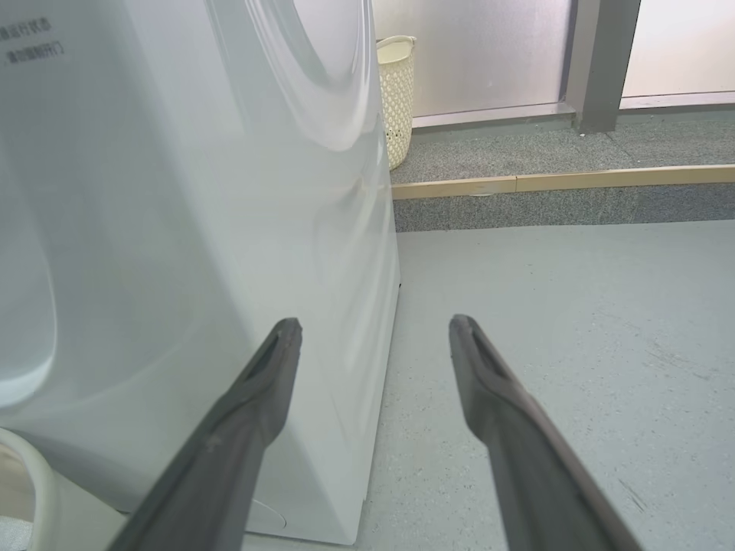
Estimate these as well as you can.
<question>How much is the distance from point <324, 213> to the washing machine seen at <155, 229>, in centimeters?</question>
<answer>~14.7 cm</answer>
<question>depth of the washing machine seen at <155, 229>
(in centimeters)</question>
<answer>~15.0 cm</answer>
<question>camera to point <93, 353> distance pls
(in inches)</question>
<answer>~8.4 in</answer>
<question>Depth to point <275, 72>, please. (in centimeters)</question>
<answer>~20.3 cm</answer>
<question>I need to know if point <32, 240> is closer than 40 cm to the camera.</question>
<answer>yes</answer>
